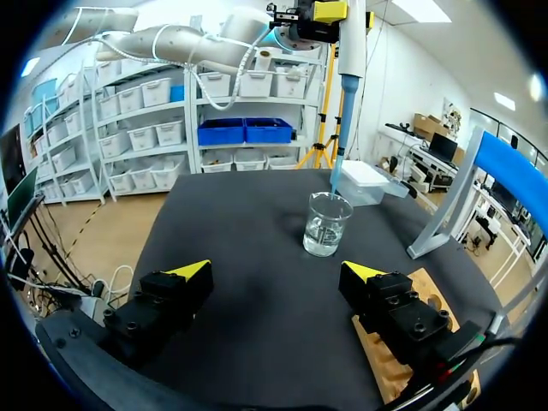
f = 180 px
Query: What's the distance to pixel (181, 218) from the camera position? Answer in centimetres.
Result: About 32.0 centimetres from the camera.
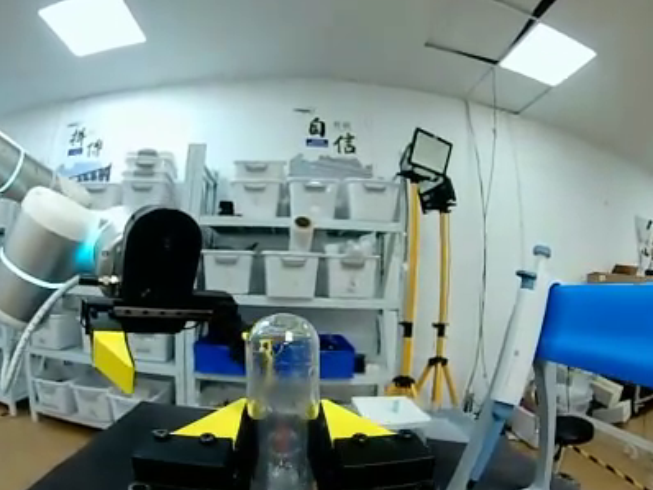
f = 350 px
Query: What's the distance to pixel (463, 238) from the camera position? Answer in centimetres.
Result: About 247.5 centimetres from the camera.
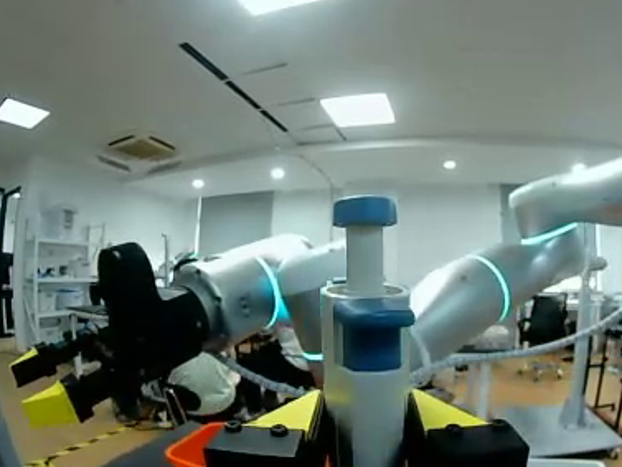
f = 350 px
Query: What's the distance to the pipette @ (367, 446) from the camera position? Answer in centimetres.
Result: About 8.4 centimetres from the camera.
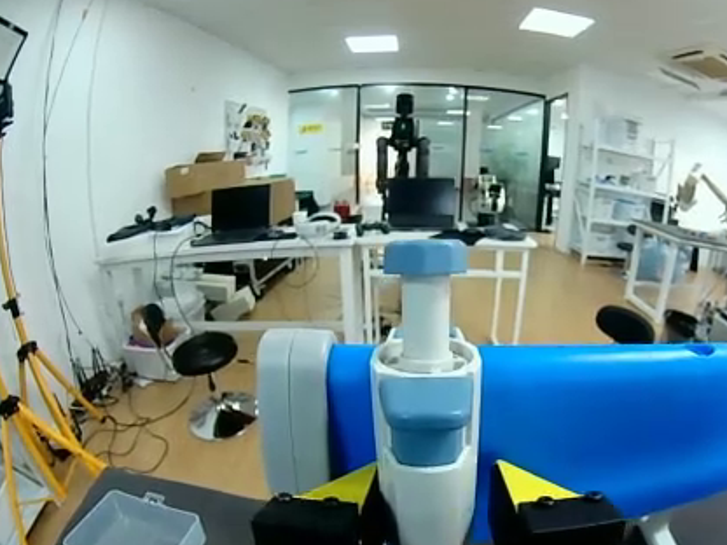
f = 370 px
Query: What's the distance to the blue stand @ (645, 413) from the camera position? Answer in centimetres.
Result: About 9.1 centimetres from the camera.
